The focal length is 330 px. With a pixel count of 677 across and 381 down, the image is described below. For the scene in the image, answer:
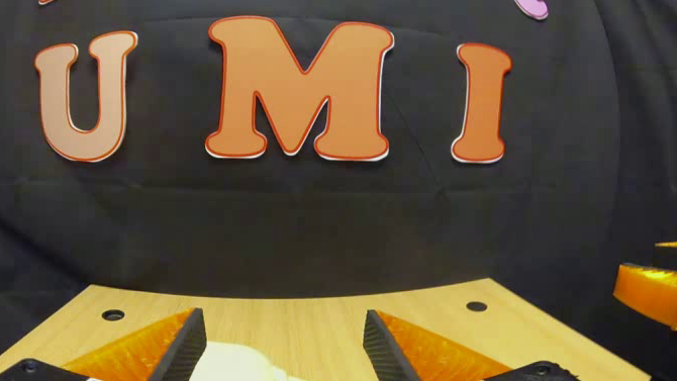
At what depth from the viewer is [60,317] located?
527 millimetres

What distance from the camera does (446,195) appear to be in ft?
2.510

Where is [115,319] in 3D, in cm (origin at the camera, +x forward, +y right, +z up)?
(60.3, -53.3, -38.1)

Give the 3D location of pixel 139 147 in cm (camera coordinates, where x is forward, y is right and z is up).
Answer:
(62.5, -44.6, 10.9)

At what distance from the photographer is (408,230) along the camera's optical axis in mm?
800

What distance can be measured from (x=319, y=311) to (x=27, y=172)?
2.964 ft

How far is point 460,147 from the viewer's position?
0.710 m

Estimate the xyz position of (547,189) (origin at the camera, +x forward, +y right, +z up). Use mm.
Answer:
(771, 589, -5)

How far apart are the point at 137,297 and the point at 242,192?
1.563 feet

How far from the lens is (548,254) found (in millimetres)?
873

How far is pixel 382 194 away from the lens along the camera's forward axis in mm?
761

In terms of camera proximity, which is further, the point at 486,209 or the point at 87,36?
the point at 486,209

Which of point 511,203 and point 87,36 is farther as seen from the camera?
point 511,203

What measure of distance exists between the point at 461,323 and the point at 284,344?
0.422 meters

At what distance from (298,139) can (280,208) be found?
189mm

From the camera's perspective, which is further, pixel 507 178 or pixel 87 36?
pixel 507 178

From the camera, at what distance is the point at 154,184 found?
0.663 metres

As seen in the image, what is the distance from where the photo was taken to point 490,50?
632mm

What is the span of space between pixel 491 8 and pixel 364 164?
1.804 feet

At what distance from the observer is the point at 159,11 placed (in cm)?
51.3

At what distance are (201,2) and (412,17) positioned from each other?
46.3 cm
